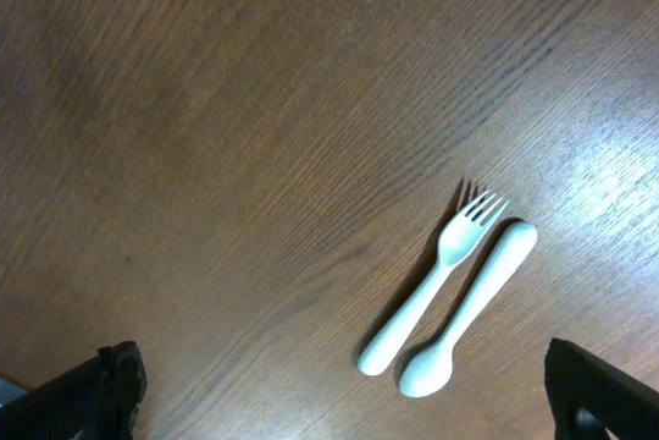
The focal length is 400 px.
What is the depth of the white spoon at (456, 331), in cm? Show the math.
True span ~ 15.5 cm
Edge pixels: (410, 396), (534, 226)
Apparent span = sqrt((534 - 410)**2 + (396 - 226)**2) = 210 px
Distance from the camera = focal length * true span / apparent span = 400 * 15.5 / 210 = 29.5 cm
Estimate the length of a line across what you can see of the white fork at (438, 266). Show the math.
True span ~ 15.6 cm
Edge pixels: (361, 371), (492, 194)
Apparent span = sqrt((492 - 361)**2 + (371 - 194)**2) = 220 px
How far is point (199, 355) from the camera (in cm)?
29.6
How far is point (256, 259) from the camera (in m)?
0.268
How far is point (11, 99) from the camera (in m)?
0.233
